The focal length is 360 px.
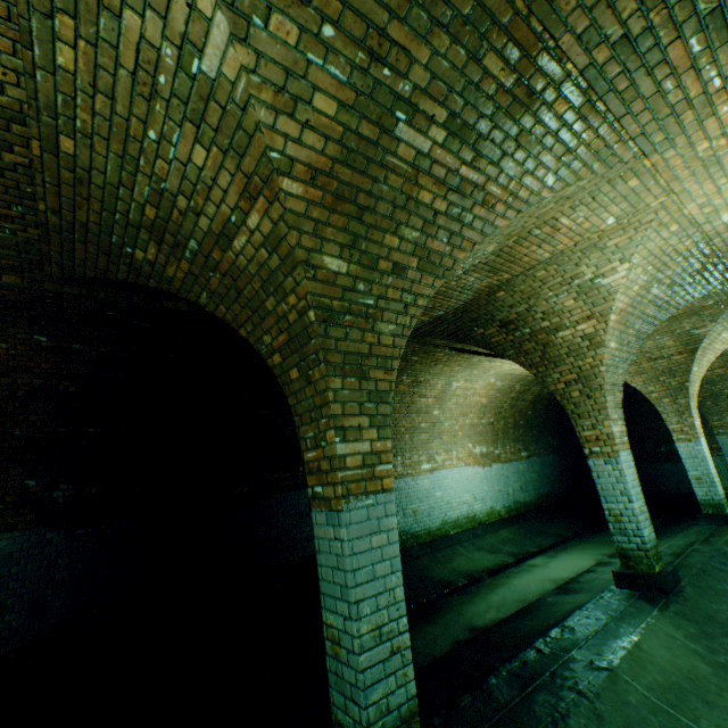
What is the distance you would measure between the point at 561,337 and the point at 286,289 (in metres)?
4.77

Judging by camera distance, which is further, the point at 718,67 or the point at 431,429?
the point at 431,429

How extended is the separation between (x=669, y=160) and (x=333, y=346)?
3311 mm

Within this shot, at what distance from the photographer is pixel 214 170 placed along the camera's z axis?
2.30 meters

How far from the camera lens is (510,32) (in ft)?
6.91

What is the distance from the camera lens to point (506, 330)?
238 inches

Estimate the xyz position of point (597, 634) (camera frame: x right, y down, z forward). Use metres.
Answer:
(2.62, 3.03, 4.09)

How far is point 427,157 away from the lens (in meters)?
2.51

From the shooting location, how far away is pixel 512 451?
1249cm

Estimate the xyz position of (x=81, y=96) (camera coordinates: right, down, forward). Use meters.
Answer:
(-1.65, -1.56, 2.12)

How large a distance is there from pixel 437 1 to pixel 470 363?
7.48m

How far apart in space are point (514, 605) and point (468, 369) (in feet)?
17.1

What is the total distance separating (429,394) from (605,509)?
4778 millimetres

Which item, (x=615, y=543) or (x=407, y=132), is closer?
(x=407, y=132)

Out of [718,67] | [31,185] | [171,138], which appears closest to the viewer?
[171,138]

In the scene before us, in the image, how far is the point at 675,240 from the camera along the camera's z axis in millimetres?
4520

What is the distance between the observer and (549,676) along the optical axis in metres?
3.43

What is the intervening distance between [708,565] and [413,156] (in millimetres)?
7611

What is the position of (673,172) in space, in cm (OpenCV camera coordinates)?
(279, -172, 327)

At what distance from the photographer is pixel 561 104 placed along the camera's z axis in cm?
257

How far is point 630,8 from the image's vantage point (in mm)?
1989

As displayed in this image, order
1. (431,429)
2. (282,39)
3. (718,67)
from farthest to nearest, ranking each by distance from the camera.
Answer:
(431,429) → (718,67) → (282,39)

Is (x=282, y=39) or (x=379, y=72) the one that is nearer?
(x=282, y=39)
